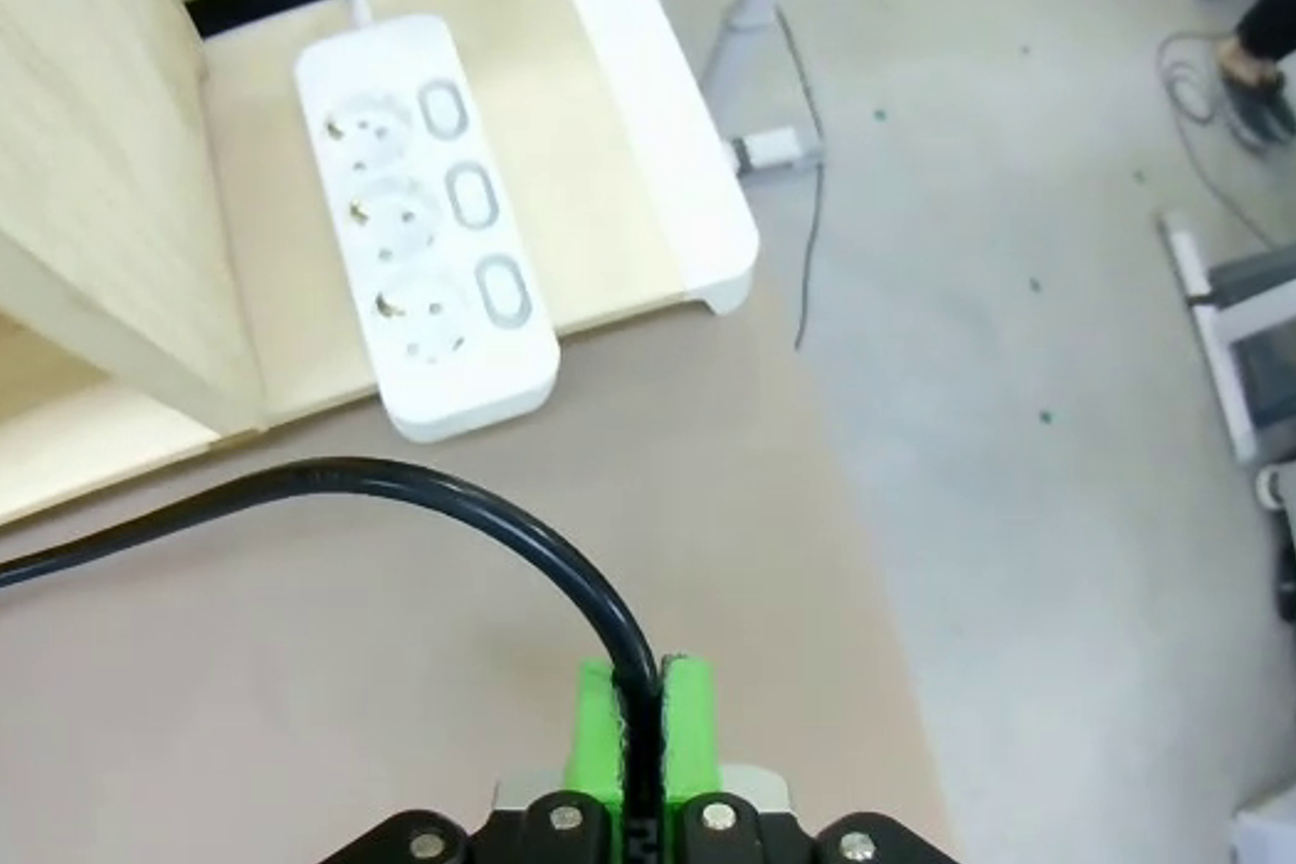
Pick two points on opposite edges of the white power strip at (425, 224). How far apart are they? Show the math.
Physical span ≈ 6.8 cm
Edge pixels: (341, 251), (506, 200)
Apparent span = sqrt((506 - 341)^2 + (251 - 200)^2) = 173 px
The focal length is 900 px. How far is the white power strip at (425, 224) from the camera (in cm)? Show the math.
Distance = focal length * physical span / apparent span = 900 * 6.8 / 173 = 35.4 cm
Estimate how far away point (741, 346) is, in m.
0.440
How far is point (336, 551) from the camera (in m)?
0.403
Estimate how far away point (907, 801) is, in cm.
41.8
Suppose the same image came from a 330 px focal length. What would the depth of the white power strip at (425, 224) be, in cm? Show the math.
Distance = focal length * physical span / apparent span = 330 * 6.8 / 173 = 13.0 cm
